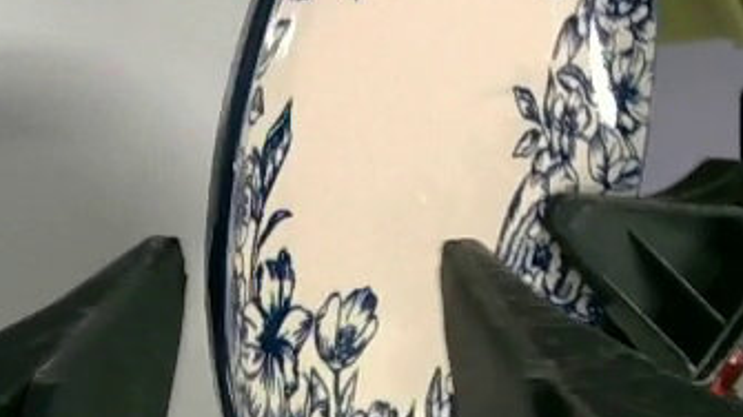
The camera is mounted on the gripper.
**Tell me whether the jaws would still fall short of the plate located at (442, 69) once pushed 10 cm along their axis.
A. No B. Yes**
A

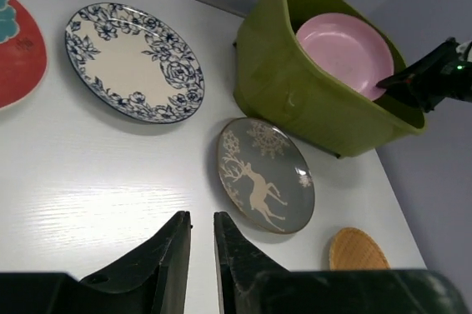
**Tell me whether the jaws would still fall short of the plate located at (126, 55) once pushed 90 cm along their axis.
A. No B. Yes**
A

